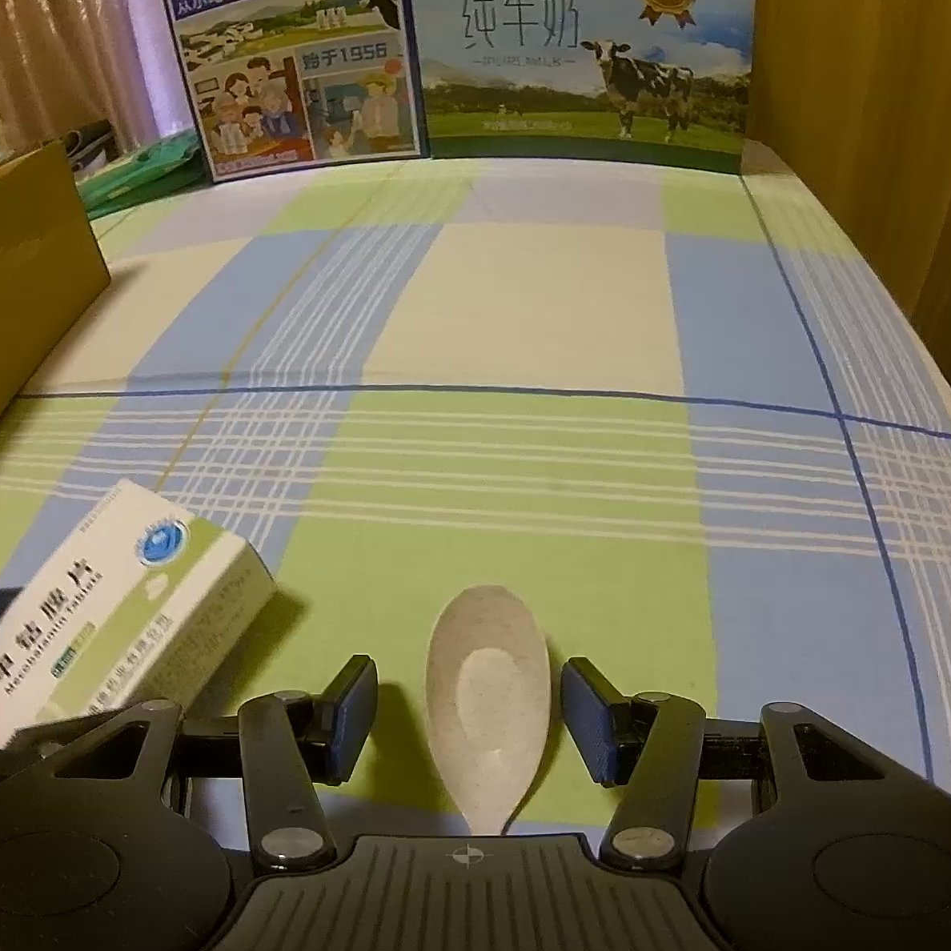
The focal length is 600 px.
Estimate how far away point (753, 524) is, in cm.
20.3
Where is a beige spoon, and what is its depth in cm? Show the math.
Pixel: (488, 682)
Edges: (426, 707), (549, 713)
Apparent span = sqrt((549 - 426)^2 + (713 - 707)^2) = 123 px
Real span: about 3.0 cm
Distance from the camera = focal length * real span / apparent span = 600 * 3.0 / 123 = 14.6 cm
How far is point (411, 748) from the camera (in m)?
0.160
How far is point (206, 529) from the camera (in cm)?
17.3
